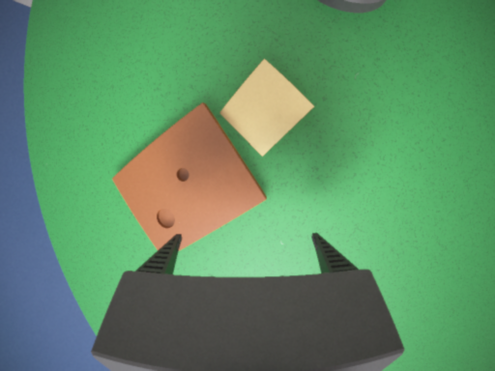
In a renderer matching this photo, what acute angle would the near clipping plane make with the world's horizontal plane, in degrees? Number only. 13
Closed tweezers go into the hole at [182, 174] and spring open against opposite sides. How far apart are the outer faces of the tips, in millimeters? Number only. 11
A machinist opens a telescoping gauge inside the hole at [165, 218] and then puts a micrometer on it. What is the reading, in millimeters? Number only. 18
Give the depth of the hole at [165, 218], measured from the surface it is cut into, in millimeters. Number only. 5
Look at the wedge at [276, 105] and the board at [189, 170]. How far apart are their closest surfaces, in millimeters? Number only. 5
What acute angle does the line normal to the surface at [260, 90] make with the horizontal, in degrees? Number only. 68
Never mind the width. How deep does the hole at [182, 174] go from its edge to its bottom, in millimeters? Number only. 6
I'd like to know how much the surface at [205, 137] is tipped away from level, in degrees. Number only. 0
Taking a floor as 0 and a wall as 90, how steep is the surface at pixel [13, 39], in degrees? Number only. 90
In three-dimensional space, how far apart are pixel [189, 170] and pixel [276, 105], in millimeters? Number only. 84
